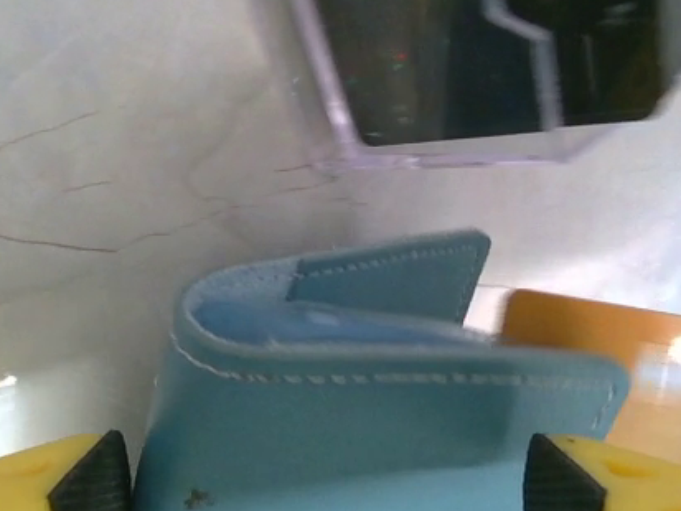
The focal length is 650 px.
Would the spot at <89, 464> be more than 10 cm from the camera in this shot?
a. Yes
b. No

b

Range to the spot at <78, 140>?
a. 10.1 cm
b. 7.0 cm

a

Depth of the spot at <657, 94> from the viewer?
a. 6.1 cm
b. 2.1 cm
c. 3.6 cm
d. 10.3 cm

d

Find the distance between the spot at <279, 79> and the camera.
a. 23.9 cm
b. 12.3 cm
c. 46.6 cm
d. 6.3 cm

b

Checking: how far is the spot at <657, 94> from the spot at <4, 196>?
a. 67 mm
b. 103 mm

b

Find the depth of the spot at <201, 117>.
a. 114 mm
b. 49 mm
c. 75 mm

a

